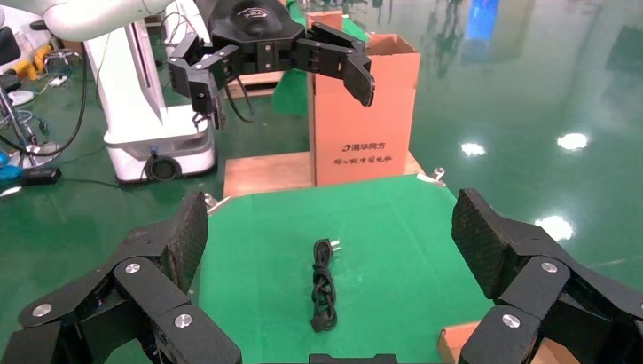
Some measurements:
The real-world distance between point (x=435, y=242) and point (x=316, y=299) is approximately 29 centimetres.
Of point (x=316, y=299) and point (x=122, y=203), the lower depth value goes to point (x=316, y=299).
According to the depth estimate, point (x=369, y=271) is 74 centimetres from the camera.
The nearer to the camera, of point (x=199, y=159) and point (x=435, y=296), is point (x=435, y=296).
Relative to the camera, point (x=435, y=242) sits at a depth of 80 centimetres.
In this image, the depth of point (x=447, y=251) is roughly 78 centimetres.
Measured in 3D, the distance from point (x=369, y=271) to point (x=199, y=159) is 167 centimetres.
